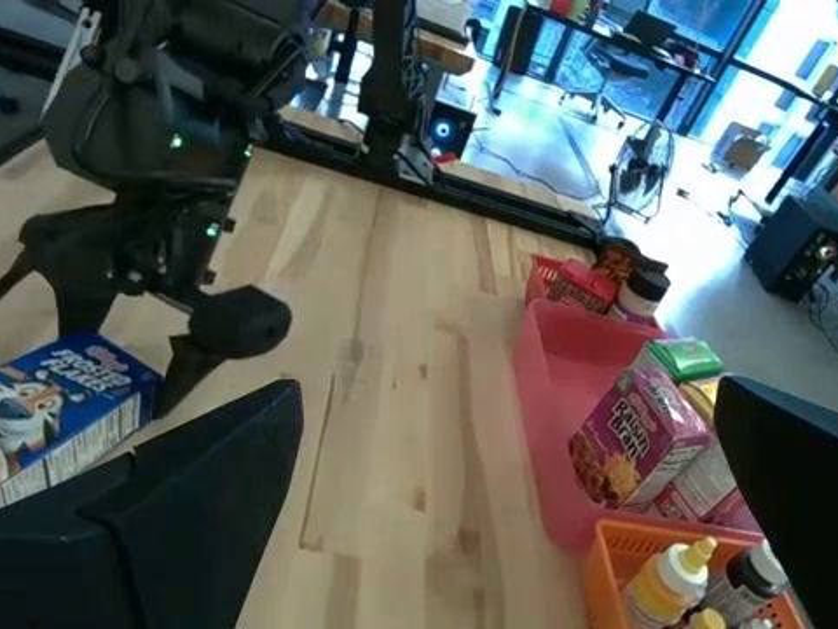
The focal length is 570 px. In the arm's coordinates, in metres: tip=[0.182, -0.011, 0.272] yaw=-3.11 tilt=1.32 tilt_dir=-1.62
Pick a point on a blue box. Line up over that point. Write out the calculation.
Blue box: at (25, 425)
Going straight down, the gripper lands: below the picture
Gap right in the picture ~ -0.206 m
Gap up in the picture ~ 0.148 m
Picture right, in the arm's axes = (cos(yaw), sin(yaw)) = (cos(-3.11), sin(-3.11)) = (-1.000, -0.032)
Picture up, in the arm's axes = (-sin(yaw), cos(yaw)) = (0.032, -1.000)
Move = gap right * picture right + gap up * picture up = -0.206 * (-1.000, -0.032) + 0.148 * (0.032, -1.000) = (0.211, -0.141) m
Target = tip + move = (0.182, -0.011) + (0.211, -0.141) = (0.393, -0.152) m
Length of the move = sqrt(0.211**2 + (-0.141)**2) = 0.254 m
Lined up already (within 0.02 m)? 0.254 >= 0.02, so no
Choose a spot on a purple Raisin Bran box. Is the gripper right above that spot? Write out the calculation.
Purple Raisin Bran box: at (641, 435)
Going straight down, the gripper lands: below the picture
Gap right in the picture ~ 0.191 m
Gap up in the picture ~ 0.219 m
Picture right, in the arm's axes = (cos(yaw), sin(yaw)) = (cos(-3.11), sin(-3.11)) = (-1.000, -0.032)
Picture up, in the arm's axes = (-sin(yaw), cos(yaw)) = (0.032, -1.000)
Move = gap right * picture right + gap up * picture up = 0.191 * (-1.000, -0.032) + 0.219 * (0.032, -1.000) = (-0.184, -0.225) m
Target = tip + move = (0.182, -0.011) + (-0.184, -0.225) = (-0.002, -0.236) m
Length of the move = sqrt((-0.184)**2 + (-0.225)**2) = 0.291 m
Lined up (within 0.02 m)? 0.291 >= 0.02, so no
